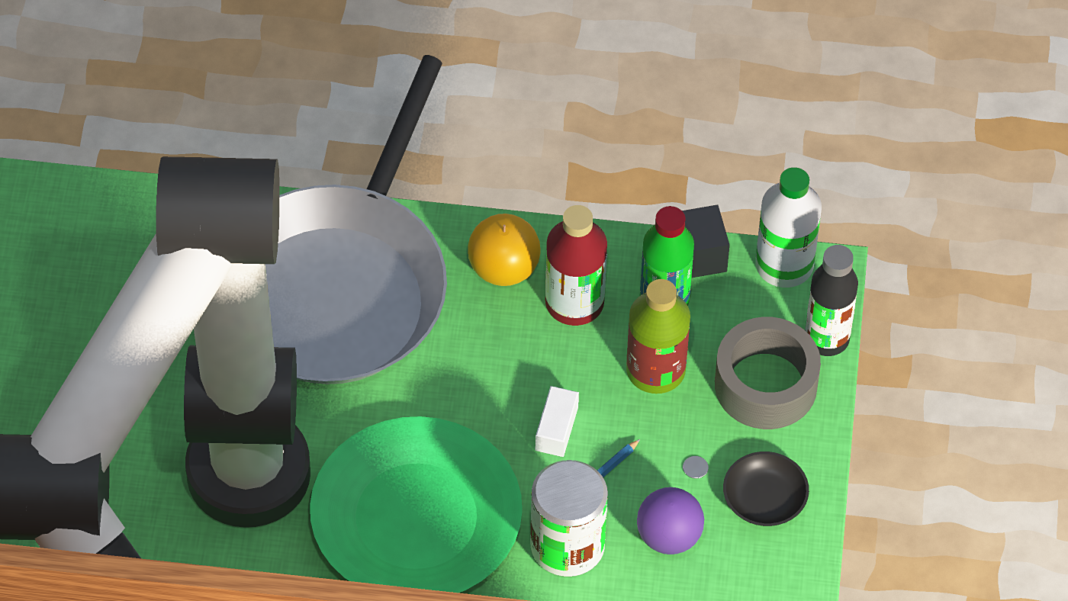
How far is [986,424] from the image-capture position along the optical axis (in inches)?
191.11

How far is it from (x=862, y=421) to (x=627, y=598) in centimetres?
107.2

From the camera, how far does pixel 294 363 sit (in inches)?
148.61

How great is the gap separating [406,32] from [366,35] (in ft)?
0.173

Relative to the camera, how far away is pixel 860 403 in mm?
4869

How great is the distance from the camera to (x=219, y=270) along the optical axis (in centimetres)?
345.1

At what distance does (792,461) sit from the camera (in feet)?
12.816

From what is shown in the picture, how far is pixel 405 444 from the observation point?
154.32 inches

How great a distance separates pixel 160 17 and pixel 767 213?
145.5cm

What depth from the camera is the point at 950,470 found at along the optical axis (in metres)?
4.817

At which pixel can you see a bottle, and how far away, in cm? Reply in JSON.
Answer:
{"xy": [788, 230], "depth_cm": 395.1}

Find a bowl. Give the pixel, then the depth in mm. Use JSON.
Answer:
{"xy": [766, 488], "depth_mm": 3905}

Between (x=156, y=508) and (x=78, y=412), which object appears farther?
(x=156, y=508)

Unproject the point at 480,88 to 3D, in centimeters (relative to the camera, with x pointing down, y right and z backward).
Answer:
(-28.0, -7.1, -512.4)

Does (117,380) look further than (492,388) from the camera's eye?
No

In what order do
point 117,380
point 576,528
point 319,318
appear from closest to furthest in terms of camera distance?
point 117,380, point 576,528, point 319,318

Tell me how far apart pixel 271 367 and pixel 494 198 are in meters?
1.356

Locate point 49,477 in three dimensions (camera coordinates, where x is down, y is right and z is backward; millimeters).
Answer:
(157, -431, -3459)

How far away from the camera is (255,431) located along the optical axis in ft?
12.298
